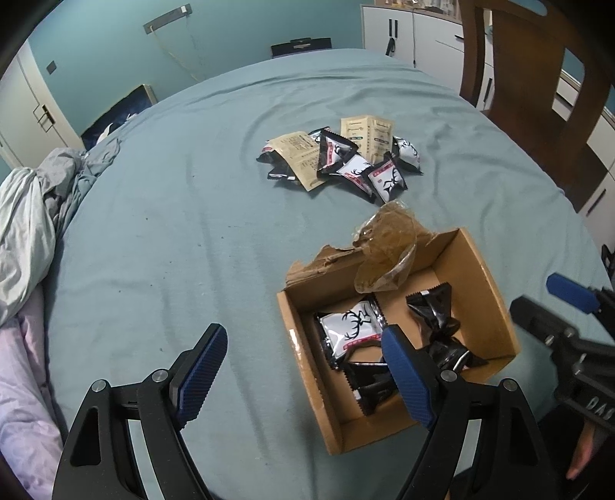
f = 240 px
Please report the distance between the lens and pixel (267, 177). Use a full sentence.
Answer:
The estimated depth of pixel (267, 177) from the camera is 305 millimetres.
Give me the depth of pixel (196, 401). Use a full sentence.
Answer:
Judging by eye, pixel (196, 401) is 72 millimetres from the camera.
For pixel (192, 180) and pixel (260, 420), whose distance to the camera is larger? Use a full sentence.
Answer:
From the camera's viewpoint, the farther of pixel (192, 180) and pixel (260, 420) is pixel (192, 180).
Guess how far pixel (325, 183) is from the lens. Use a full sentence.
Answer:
From where the picture was taken, pixel (325, 183) is about 310 millimetres away.
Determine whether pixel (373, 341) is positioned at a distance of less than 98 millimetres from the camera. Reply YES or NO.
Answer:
NO.
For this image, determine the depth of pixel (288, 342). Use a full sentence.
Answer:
The z-distance from the camera to pixel (288, 342) is 223 millimetres.
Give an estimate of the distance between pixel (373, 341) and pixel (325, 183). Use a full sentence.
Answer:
From pixel (373, 341) to pixel (325, 183) it is 211 millimetres.
